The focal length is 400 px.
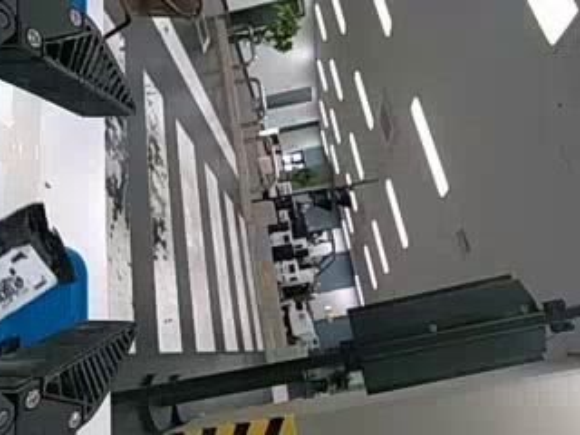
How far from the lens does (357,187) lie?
294.70 inches

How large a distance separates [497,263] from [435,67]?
2.08 meters

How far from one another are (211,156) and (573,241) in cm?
399.6

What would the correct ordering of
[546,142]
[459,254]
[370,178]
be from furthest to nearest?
[370,178]
[459,254]
[546,142]

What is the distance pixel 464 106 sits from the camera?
3.70 meters

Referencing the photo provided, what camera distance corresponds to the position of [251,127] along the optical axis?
7.68m

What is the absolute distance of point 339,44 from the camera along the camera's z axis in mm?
7146

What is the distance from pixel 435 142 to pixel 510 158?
4.903 ft

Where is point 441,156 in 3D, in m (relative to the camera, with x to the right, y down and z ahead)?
(1.698, -0.685, 4.479)

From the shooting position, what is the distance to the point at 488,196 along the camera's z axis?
11.792 ft

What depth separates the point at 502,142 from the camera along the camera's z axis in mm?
3171

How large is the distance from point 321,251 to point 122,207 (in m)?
6.54

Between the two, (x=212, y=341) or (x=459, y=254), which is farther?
(x=459, y=254)

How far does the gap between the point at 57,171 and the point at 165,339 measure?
2.33 meters

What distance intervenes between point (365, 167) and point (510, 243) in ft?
13.49

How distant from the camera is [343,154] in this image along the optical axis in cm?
725.4

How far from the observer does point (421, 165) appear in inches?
206.65

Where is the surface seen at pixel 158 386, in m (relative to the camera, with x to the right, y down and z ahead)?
(-0.522, 0.673, 1.539)

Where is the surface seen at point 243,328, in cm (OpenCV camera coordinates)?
(-60.8, 145.5, 512.0)

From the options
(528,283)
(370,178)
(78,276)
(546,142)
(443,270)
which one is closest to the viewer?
(78,276)

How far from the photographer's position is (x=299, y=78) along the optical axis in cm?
755.9

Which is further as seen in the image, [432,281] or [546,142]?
[432,281]

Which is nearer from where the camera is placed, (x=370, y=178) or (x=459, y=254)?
(x=459, y=254)
